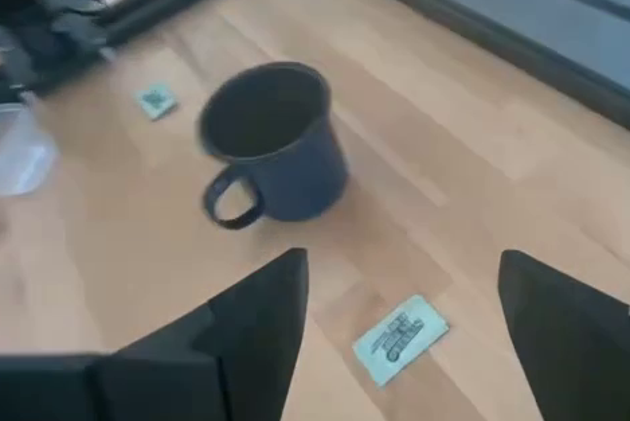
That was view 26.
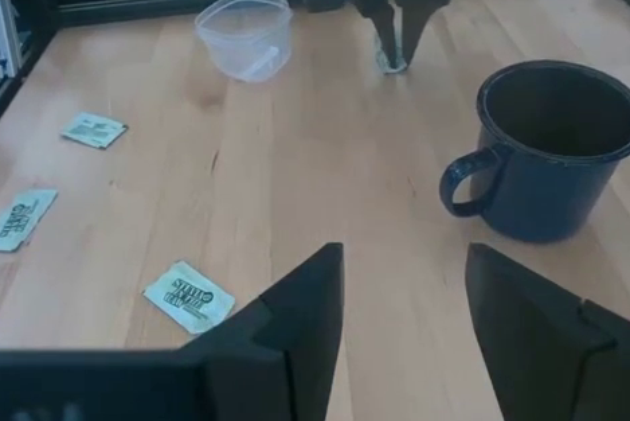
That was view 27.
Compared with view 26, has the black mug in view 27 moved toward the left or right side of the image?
Right
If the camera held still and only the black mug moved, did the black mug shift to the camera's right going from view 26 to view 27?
Yes
